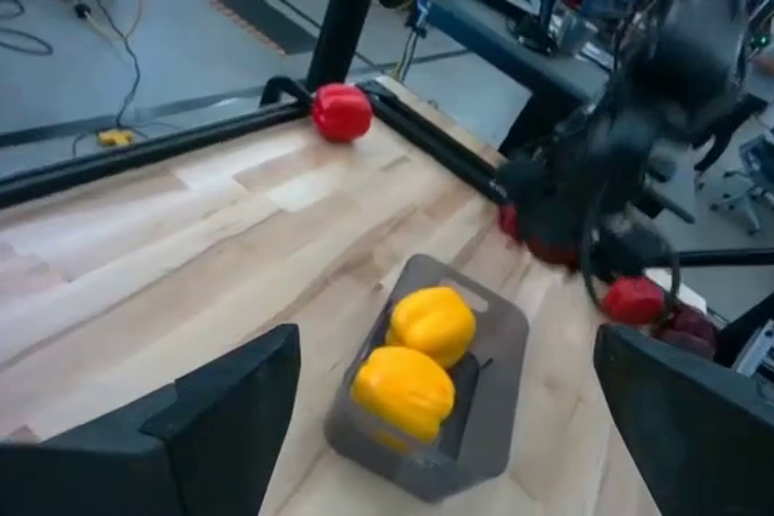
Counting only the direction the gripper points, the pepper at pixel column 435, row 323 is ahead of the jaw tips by 28.4 centimeters.
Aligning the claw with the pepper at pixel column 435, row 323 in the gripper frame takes 1.3 centimeters to the right and 14.1 centimeters down.
